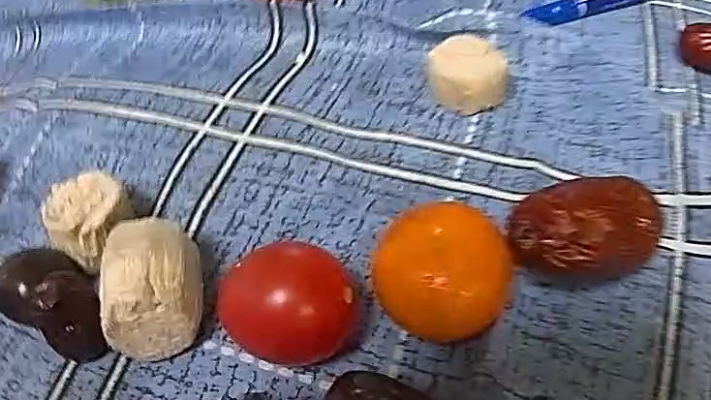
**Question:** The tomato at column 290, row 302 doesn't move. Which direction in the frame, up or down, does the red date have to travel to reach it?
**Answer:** down

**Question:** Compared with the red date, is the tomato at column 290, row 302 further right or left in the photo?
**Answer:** left

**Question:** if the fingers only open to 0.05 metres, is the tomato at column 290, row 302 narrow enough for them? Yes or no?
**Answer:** yes

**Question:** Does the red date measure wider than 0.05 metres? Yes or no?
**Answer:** no

